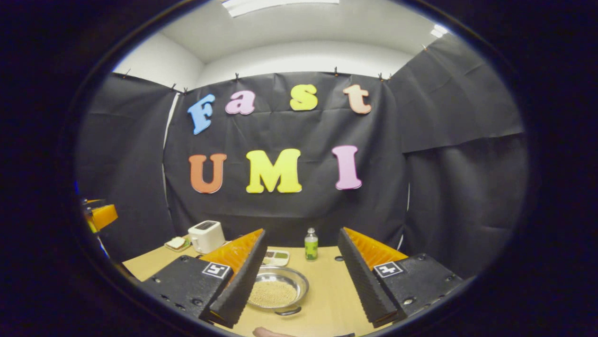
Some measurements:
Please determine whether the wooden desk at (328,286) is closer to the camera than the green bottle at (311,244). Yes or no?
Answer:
yes
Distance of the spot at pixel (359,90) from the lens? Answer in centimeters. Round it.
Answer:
100 centimeters
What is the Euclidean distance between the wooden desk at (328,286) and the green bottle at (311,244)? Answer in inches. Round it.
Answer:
10 inches
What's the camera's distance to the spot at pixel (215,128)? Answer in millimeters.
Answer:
944 millimeters
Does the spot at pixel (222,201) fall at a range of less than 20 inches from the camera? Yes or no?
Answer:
no
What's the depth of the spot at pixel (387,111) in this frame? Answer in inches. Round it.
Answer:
38 inches
